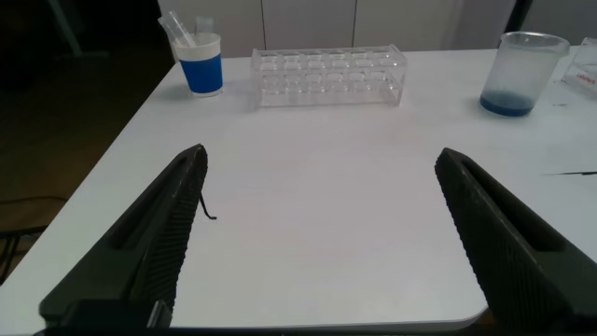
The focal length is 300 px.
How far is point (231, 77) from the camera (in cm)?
59.3
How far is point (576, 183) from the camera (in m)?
0.342
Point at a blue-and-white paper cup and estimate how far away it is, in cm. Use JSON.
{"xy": [200, 57], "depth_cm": 48.4}
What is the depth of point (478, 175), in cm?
9.5
